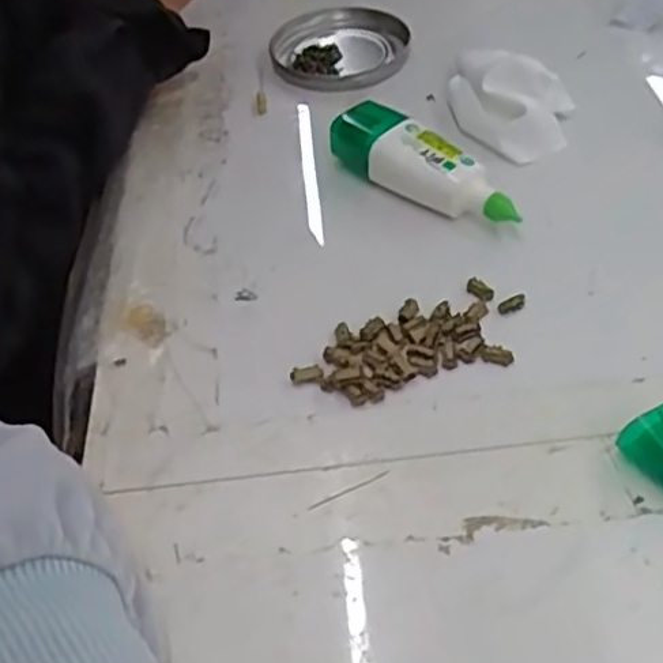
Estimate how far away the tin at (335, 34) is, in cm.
48.0
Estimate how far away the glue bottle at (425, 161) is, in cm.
37.8
